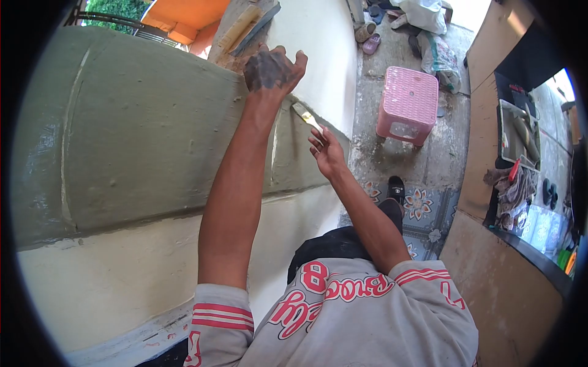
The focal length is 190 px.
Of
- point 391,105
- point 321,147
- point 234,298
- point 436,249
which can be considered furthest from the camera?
point 436,249

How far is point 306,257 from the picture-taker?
1.410 ft

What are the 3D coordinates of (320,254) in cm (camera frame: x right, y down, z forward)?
(5.1, 15.9, 42.2)

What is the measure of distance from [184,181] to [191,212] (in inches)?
2.44

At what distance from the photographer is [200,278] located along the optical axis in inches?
8.06

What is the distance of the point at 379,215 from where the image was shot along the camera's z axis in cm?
39.4

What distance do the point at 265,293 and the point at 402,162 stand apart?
1.138 m

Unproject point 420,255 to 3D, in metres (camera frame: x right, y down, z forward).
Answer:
(0.915, 0.522, 1.139)

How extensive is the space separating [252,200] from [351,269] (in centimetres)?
26.1

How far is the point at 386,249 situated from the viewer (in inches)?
13.96

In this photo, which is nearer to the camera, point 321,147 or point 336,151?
point 336,151

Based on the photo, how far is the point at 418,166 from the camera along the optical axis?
43.43 inches

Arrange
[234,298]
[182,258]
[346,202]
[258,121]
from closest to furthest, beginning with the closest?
1. [234,298]
2. [258,121]
3. [182,258]
4. [346,202]

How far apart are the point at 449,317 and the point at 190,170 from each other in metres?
0.439

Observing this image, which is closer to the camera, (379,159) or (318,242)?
(318,242)

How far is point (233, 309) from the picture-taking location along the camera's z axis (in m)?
0.182

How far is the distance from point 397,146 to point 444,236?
749 millimetres

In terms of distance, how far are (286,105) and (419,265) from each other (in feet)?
1.640

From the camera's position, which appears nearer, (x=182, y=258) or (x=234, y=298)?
(x=234, y=298)

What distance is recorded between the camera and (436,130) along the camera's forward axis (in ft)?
3.315

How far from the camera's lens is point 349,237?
0.472 metres

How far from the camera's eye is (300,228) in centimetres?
77.6

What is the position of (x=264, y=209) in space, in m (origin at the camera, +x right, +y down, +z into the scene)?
(-0.094, 0.062, 0.514)
